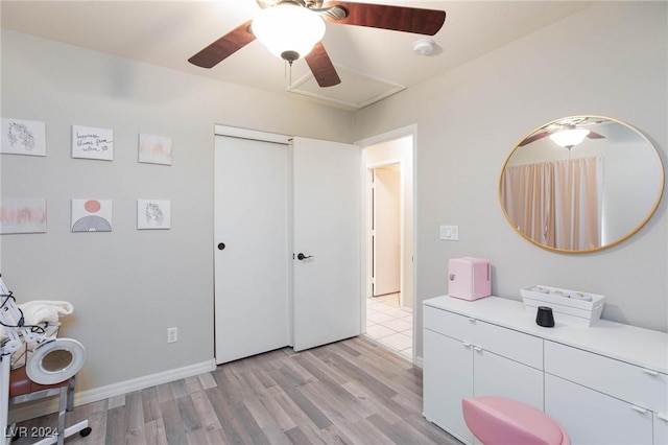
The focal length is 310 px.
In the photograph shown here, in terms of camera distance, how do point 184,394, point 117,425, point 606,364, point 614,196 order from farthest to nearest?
point 184,394 → point 117,425 → point 614,196 → point 606,364

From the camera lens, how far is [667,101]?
1.52 meters

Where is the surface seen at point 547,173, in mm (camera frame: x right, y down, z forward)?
(1342, -305, 1955)

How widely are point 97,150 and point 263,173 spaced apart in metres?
1.29

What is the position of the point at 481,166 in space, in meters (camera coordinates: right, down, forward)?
(1.10, -0.42, 2.32)

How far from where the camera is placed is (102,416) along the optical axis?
2.08 meters

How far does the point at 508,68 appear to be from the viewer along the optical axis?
7.05 feet

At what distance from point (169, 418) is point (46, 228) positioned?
4.99 ft

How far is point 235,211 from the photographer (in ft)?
9.42

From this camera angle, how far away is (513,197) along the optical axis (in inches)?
83.6

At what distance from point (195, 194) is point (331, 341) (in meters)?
1.99

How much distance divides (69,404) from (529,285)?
10.2 ft

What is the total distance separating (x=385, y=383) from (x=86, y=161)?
2.80m

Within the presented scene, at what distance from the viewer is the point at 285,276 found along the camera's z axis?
3.17m

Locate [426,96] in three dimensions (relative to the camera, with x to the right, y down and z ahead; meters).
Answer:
(0.81, -1.10, 2.72)

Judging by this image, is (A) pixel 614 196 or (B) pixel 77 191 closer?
(A) pixel 614 196

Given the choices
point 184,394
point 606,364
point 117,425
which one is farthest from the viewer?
point 184,394

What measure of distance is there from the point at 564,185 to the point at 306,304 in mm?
2324

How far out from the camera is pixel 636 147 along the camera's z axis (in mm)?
1603

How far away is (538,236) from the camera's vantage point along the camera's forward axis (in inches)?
78.5

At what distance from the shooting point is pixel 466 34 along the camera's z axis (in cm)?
202

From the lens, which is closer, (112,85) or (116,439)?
(116,439)

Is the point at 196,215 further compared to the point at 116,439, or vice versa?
the point at 196,215
